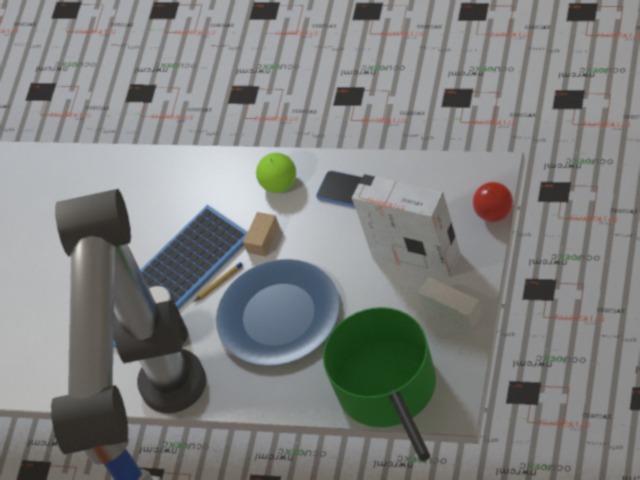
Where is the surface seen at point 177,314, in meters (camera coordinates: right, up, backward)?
(-0.278, -0.145, -4.430)

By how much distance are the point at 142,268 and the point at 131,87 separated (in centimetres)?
129.5

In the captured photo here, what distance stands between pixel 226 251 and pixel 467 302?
535 millimetres

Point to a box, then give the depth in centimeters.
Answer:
[261, 234], 455.9 centimeters

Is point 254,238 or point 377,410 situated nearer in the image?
point 377,410

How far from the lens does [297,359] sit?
4397mm

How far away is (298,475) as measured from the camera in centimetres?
504.8

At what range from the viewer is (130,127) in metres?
5.74

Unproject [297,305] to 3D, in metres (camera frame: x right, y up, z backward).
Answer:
(-0.044, -0.129, -4.484)

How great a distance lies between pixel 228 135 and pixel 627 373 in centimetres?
123.9

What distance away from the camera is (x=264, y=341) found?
445.1 cm

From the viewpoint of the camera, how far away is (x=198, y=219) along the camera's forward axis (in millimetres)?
4643

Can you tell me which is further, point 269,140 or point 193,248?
point 269,140

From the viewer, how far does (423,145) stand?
5507mm

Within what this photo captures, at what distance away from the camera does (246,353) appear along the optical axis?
174.53 inches

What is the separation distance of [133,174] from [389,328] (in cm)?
73.7

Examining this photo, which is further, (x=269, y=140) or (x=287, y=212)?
(x=269, y=140)

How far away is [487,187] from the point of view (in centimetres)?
446.5

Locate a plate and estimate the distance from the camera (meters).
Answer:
[277,312], 4.484 meters
